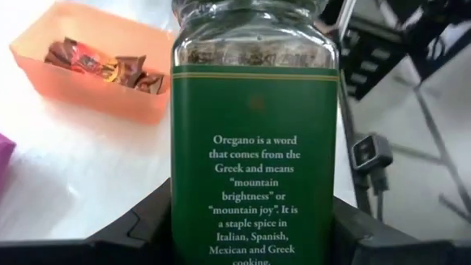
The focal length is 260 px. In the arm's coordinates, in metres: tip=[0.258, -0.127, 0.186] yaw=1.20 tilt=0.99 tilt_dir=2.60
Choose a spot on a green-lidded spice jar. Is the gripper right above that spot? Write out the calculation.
Green-lidded spice jar: at (255, 57)
Spot straight below the gripper: (237, 191)
Error right in the picture ≈ -0.015 m (measured in the arm's xy plane; from this camera angle, the point appears right of the landing spot)
Error up in the picture ≈ 0.005 m
Picture right, in the arm's axes = (cos(yaw), sin(yaw)) = (cos(1.20), sin(1.20)) = (0.362, 0.932)
Picture up, in the arm's axes = (-sin(yaw), cos(yaw)) = (-0.932, 0.362)
Move = error right × picture right + error up × picture up = -0.015 × (0.362, 0.932) + 0.005 × (-0.932, 0.362) = (-0.010, -0.012) m
Target = tip + move = (0.258, -0.127) + (-0.010, -0.012) = (0.248, -0.139) m
Length of the move = √((-0.010)² + (-0.012)²) = 0.016 m
Lined up (within 0.02 m)? 0.016 < 0.02, so yes
